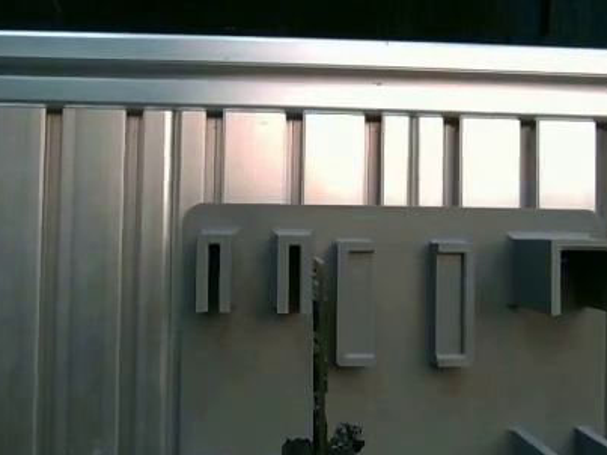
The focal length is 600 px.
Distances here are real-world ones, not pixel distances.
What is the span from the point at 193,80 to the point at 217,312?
11.4 centimetres

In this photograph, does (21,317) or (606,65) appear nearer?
(21,317)

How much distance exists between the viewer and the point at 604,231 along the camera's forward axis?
30.6 centimetres

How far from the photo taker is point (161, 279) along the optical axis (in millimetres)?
289

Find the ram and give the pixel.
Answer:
(318, 342)

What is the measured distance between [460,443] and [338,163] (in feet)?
0.487

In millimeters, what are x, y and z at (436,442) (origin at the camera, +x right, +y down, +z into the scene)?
(64, 104, 293)

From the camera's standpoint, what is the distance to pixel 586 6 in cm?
113.8

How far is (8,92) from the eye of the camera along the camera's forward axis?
0.284 meters

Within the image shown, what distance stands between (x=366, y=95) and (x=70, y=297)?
0.577 feet

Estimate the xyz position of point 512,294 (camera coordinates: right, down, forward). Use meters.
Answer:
(0.102, 0.033, 0.296)

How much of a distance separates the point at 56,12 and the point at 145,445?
0.969 metres

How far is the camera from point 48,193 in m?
0.286

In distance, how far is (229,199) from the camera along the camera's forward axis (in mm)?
291

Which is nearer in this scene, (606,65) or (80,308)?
(80,308)

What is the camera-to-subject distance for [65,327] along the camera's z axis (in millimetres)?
285

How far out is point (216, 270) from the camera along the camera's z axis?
0.890 feet
